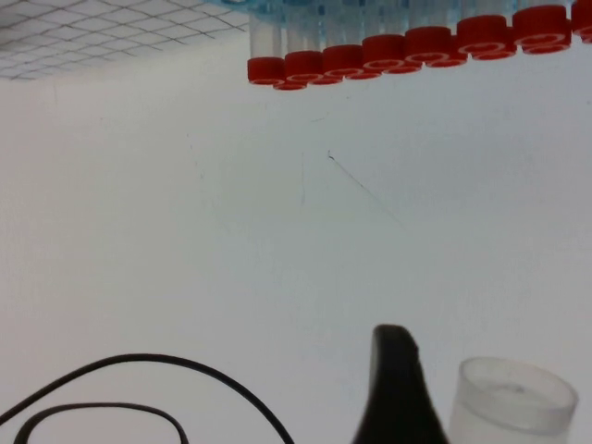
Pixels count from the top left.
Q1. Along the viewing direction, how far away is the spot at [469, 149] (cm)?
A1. From the viewpoint of this photo, the spot at [469, 149] is 56.1 cm away.

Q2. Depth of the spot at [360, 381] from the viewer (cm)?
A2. The camera is separated from the spot at [360, 381] by 64.5 cm.

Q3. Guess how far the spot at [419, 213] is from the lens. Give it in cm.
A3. From where the picture was taken, the spot at [419, 213] is about 59.3 cm away.

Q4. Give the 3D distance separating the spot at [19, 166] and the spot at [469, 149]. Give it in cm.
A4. From the spot at [19, 166] to the spot at [469, 149] it is 81.5 cm.

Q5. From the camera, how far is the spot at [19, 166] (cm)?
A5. The distance from the camera to the spot at [19, 166] is 102.3 cm.

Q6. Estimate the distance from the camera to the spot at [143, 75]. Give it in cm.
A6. Along the camera's viewing axis, the spot at [143, 75] is 82.6 cm out.

